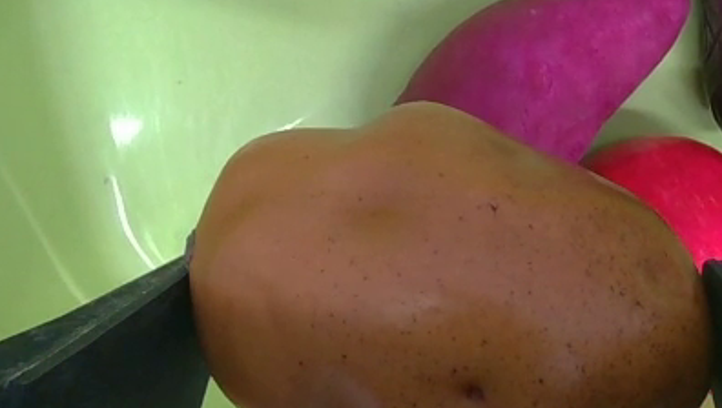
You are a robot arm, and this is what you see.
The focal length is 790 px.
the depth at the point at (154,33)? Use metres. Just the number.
0.234
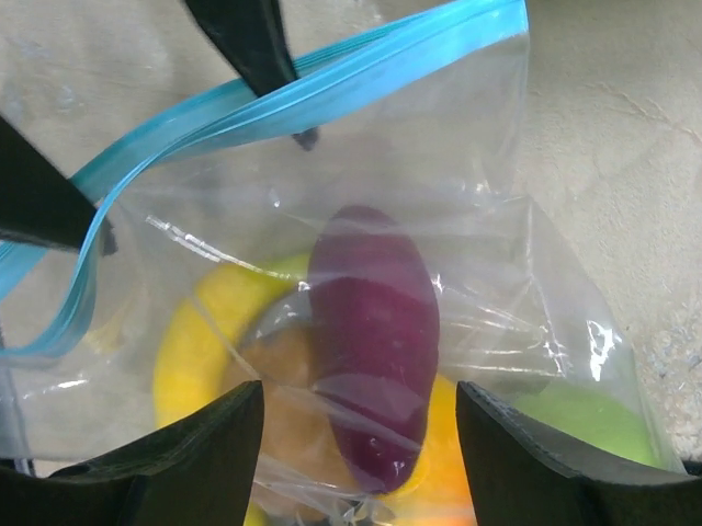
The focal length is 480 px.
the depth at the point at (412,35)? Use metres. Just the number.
0.125
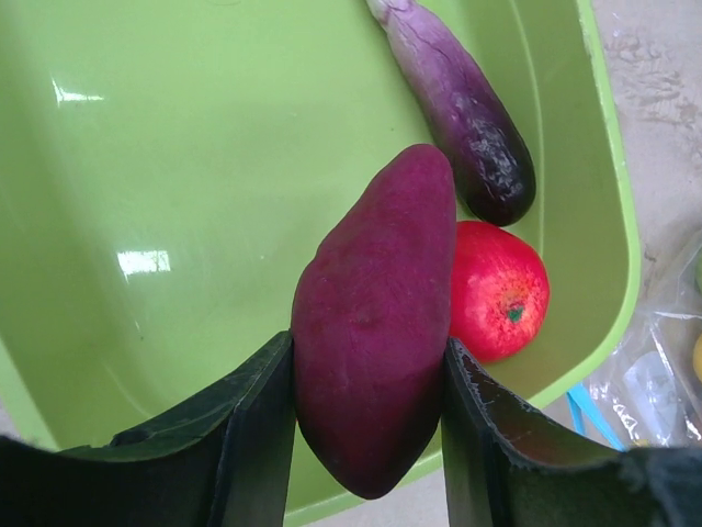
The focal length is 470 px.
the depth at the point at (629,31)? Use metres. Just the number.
0.325
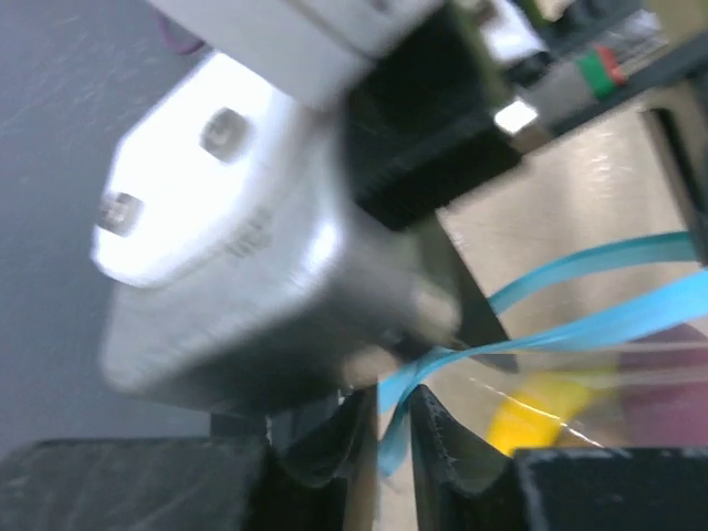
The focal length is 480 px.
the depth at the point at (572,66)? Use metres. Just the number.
0.084
